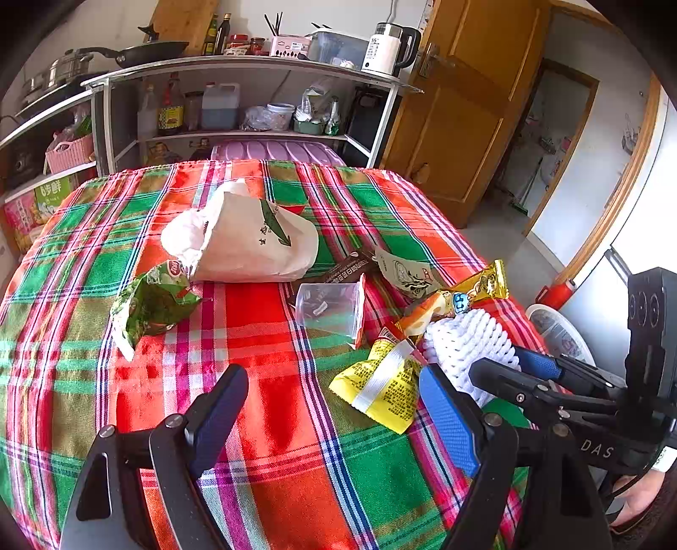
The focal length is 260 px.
Which sits closer to the camera, the spot at pixel (x=371, y=101) or the spot at pixel (x=436, y=463), in this frame?
The spot at pixel (x=436, y=463).
For this image, determine the depth of the spot at pixel (x=418, y=417).
14.8 cm.
Compare the spot at pixel (x=239, y=203) with the spot at pixel (x=455, y=153): which one is closer to the camera?
The spot at pixel (x=239, y=203).
Tell which is farther away: the spot at pixel (x=303, y=230) or the spot at pixel (x=193, y=269).
The spot at pixel (x=303, y=230).
How far is the spot at pixel (x=455, y=153) to the spot at pixel (x=239, y=203)?
138.4 cm.
